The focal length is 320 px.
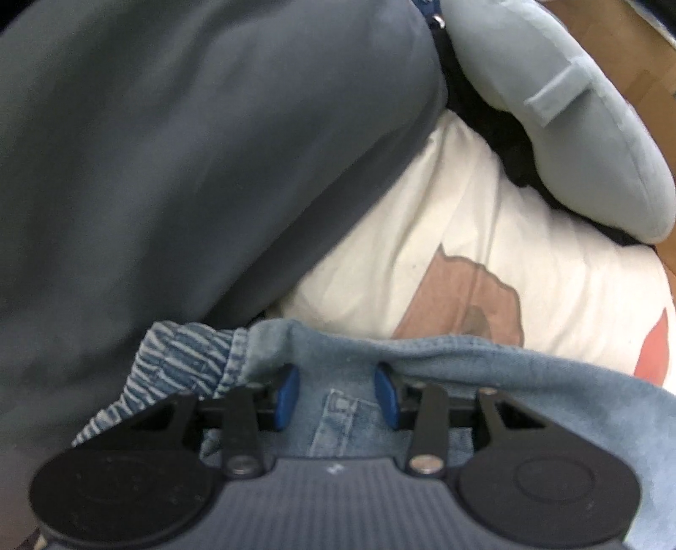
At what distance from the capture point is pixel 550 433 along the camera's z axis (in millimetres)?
60

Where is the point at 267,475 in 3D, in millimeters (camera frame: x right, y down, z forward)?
(-15, 38, 54)

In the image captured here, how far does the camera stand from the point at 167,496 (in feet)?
0.140

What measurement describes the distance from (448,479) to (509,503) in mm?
16

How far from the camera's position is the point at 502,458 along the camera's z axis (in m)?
0.054

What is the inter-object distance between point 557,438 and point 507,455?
0.017 metres

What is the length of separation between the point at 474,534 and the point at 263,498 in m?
0.038

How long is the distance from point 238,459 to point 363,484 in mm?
28

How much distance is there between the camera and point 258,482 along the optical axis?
0.170ft

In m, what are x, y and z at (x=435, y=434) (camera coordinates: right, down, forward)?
(0.024, 0.037, 0.070)

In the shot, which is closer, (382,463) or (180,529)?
(180,529)

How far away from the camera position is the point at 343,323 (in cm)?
16.7

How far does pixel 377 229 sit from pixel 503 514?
155mm

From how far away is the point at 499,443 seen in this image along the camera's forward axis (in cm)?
6.0

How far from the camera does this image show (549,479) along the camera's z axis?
0.044 meters

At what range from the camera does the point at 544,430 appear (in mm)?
62

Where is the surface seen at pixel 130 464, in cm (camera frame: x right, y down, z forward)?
(-4.6, 3.8, 4.9)

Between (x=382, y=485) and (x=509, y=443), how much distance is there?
0.033m

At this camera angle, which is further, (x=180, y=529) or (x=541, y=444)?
(x=541, y=444)

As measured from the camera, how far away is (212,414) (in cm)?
8.5
